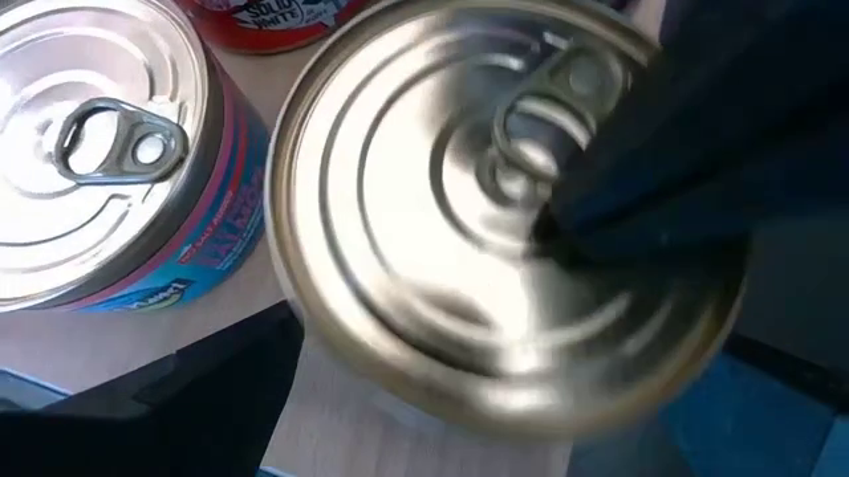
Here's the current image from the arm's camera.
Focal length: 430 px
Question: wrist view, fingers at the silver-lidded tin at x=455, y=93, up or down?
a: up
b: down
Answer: a: up

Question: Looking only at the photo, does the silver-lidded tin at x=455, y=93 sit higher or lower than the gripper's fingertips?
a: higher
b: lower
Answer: a: higher

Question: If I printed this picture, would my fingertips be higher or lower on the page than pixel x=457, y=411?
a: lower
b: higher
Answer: b: higher

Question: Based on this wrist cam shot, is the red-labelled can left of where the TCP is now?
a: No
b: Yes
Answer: b: Yes

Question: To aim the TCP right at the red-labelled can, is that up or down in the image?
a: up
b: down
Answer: a: up

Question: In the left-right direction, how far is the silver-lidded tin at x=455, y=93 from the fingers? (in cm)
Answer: left: 0.4 cm

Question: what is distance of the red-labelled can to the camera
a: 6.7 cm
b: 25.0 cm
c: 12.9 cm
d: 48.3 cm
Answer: c: 12.9 cm

